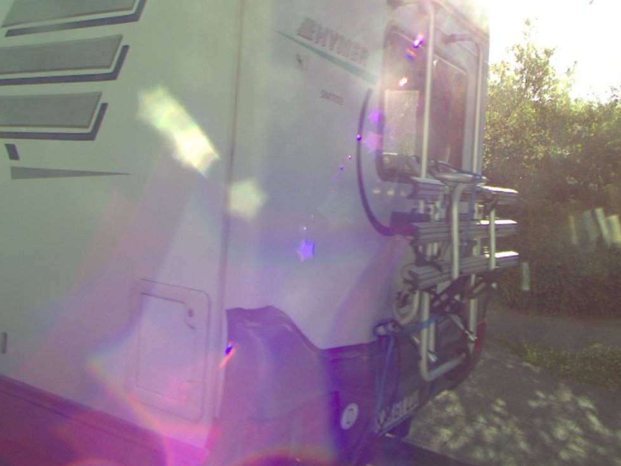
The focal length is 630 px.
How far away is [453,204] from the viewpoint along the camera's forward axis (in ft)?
7.77

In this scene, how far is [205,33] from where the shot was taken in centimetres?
195

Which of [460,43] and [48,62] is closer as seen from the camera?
[48,62]

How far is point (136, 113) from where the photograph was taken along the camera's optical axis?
2115 millimetres

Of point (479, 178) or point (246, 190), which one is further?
point (479, 178)

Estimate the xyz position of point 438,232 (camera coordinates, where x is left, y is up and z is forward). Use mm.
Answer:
(-485, 1, 2381)

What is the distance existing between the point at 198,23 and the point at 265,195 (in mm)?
571

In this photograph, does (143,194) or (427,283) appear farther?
(427,283)

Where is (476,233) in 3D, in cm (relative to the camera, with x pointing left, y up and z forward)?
(-70, 0, 265)

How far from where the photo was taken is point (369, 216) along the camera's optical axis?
2.47m

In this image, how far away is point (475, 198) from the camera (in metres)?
2.49

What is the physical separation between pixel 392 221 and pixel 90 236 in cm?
119

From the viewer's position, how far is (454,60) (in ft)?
10.0

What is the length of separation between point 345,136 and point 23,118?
1.26 m

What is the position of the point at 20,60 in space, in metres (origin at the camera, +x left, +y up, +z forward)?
(1.12, 0.65, 2.43)

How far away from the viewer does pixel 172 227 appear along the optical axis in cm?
201

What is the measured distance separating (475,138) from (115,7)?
5.11ft

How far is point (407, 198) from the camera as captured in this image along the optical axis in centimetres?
276

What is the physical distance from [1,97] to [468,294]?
2.11 m

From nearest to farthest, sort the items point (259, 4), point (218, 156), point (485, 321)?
1. point (259, 4)
2. point (218, 156)
3. point (485, 321)

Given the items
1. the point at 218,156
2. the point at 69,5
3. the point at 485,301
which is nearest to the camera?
the point at 218,156

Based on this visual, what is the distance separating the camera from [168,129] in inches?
80.9

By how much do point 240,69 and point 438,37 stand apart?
3.20 feet
